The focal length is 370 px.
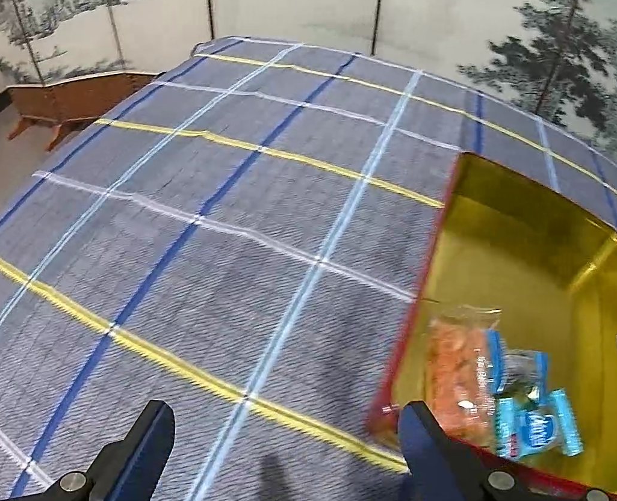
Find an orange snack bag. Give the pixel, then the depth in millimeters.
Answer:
(454, 363), 195 millimeters

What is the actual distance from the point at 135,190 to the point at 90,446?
0.725 feet

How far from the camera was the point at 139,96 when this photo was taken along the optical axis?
0.438 metres

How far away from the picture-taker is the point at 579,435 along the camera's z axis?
18.3cm

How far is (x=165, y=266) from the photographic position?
0.252 m

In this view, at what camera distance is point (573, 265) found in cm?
28.3

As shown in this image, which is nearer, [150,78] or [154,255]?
[154,255]

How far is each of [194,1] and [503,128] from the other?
1013 mm

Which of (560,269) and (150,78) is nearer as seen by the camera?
(560,269)

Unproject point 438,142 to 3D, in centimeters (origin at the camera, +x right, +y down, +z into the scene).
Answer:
(14.5, -12.4, 38.7)

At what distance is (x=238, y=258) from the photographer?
0.260 meters

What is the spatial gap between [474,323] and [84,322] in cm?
26.0

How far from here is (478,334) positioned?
208 millimetres

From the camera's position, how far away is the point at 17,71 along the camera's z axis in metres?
1.300

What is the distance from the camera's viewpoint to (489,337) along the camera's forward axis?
0.205 metres

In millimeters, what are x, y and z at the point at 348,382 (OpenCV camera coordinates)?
(24, 76, 204)

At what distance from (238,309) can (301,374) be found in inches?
2.38

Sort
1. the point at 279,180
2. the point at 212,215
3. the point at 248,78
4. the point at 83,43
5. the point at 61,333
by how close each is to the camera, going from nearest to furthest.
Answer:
the point at 61,333
the point at 212,215
the point at 279,180
the point at 248,78
the point at 83,43
